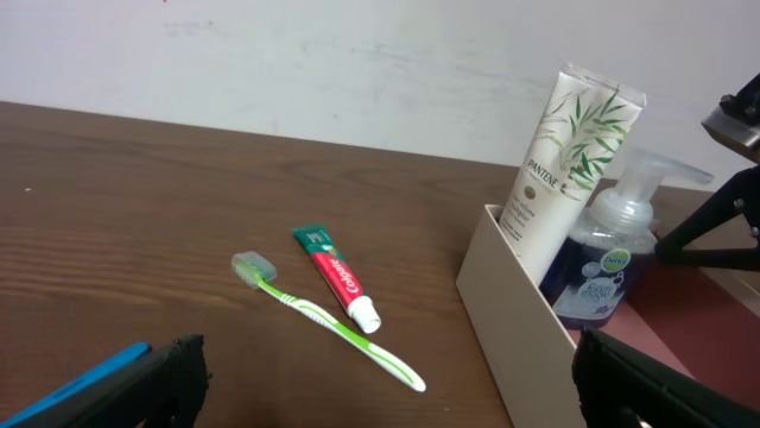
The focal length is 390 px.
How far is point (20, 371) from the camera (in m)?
0.23
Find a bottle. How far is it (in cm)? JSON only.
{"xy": [606, 256], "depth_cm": 30.1}
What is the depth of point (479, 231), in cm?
33.0
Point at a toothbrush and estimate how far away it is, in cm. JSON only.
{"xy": [254, 269], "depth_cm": 32.6}
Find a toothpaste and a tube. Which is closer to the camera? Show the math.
Toothpaste: pixel (312, 237), depth ≈ 37.7 cm
Tube: pixel (595, 106), depth ≈ 23.8 cm
Compare the depths: 23.8 < 37.7
Closer to the camera: tube
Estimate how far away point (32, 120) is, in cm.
49.8
